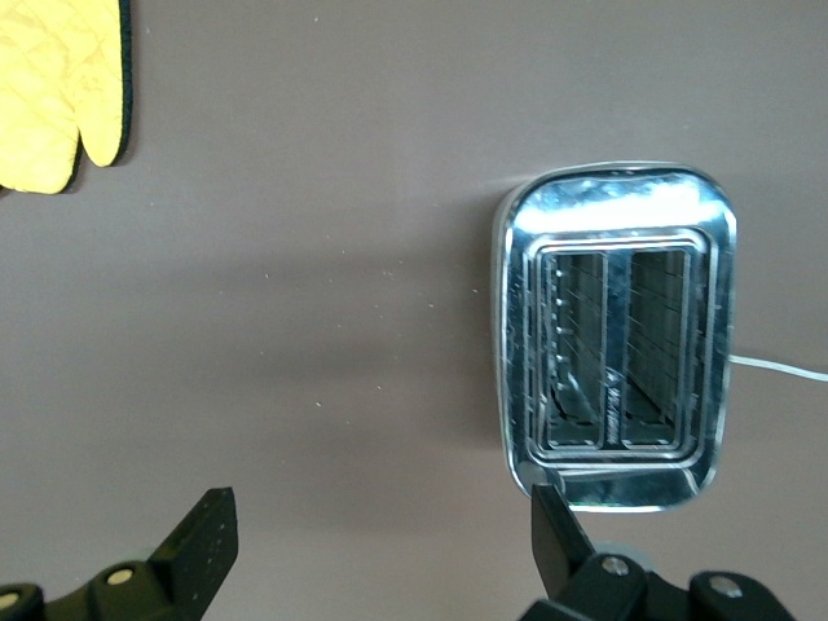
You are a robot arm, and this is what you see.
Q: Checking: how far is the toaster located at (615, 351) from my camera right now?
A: 34.3 centimetres
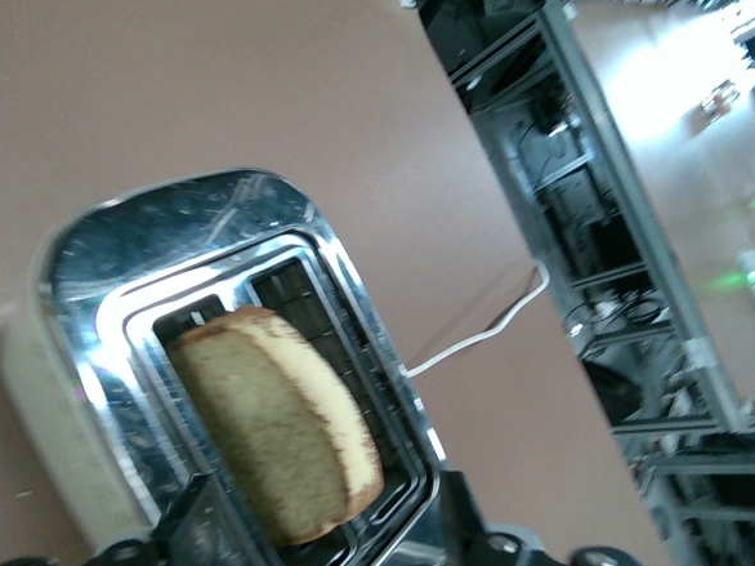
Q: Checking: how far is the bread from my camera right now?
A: 19.7 centimetres
